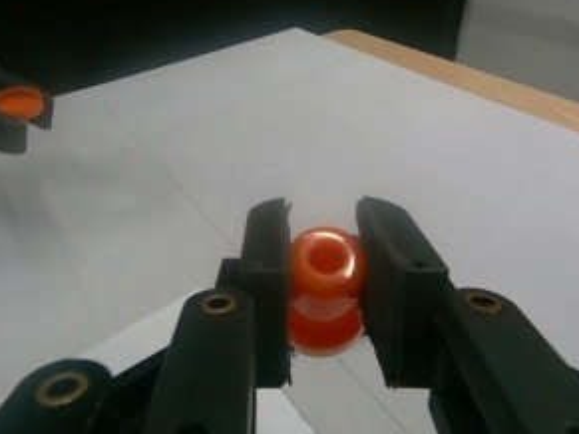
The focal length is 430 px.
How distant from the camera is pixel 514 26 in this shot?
150.5 centimetres

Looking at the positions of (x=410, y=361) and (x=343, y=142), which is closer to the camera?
(x=410, y=361)

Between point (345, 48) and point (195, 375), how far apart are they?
537mm

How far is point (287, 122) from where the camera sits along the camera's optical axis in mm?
403

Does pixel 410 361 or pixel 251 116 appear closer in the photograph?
pixel 410 361

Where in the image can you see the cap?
[18, 102]

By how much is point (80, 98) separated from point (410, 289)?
484mm

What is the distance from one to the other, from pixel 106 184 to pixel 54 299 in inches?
4.56

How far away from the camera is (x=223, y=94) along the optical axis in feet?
1.486

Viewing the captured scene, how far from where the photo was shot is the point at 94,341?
23.1 cm

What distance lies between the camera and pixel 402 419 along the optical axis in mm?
191

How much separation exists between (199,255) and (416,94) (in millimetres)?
282

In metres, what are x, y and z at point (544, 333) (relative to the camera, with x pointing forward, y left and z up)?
(0.220, -0.129, -0.059)

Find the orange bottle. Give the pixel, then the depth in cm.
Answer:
(323, 289), 9.1 cm

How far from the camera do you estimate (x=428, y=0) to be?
52.46 inches

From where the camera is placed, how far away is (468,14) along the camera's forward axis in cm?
160.3

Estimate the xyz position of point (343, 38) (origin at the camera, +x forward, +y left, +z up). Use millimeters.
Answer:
(605, -76, 251)

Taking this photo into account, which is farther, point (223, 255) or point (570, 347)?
point (223, 255)

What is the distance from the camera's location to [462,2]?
1546 millimetres
